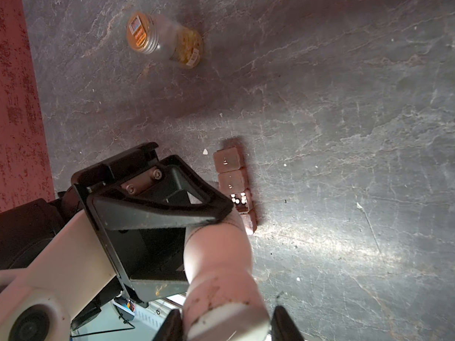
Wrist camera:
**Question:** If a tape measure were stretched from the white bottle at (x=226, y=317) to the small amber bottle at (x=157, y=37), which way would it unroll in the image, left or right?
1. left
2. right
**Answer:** 1

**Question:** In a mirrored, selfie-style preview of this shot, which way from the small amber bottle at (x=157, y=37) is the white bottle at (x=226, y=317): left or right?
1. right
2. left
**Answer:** 2

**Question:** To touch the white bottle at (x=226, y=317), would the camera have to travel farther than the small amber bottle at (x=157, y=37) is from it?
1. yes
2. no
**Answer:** 2

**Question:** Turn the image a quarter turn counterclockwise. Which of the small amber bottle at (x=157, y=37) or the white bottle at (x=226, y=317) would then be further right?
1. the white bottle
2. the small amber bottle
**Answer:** 1

